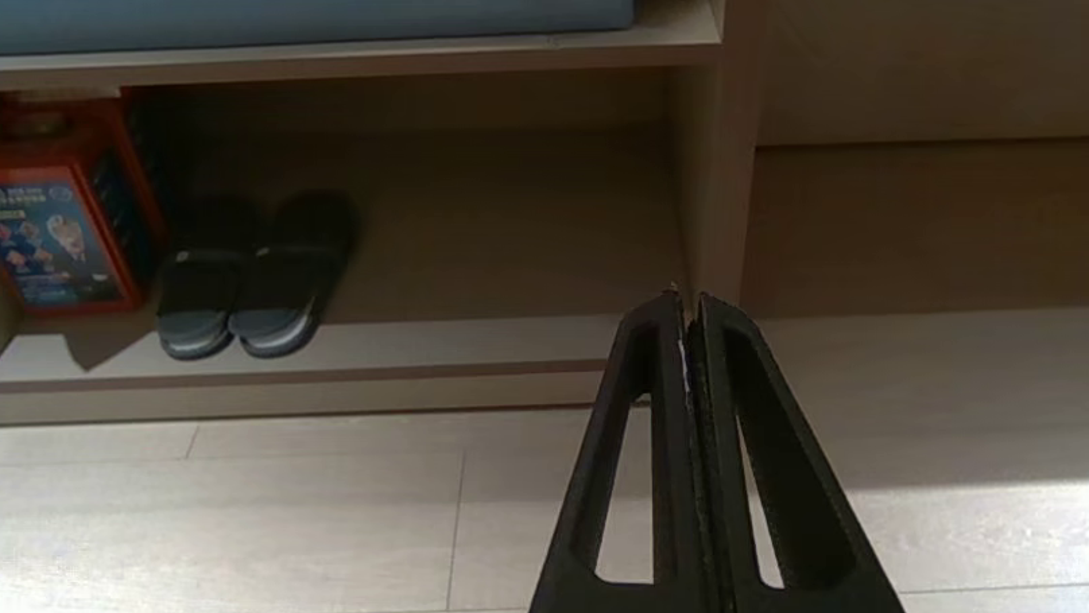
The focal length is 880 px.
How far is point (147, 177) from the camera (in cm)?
104.5
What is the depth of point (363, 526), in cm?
89.4
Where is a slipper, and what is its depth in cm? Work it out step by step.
Position in the image: (298, 264)
Edges: (254, 255), (332, 292)
Apparent span = sqrt((332 - 254)^2 + (292 - 255)^2) = 86 px
Physical span: about 10.4 cm
Distance from the camera = focal length * physical span / apparent span = 880 * 10.4 / 86 = 106.4 cm
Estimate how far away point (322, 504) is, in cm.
91.5
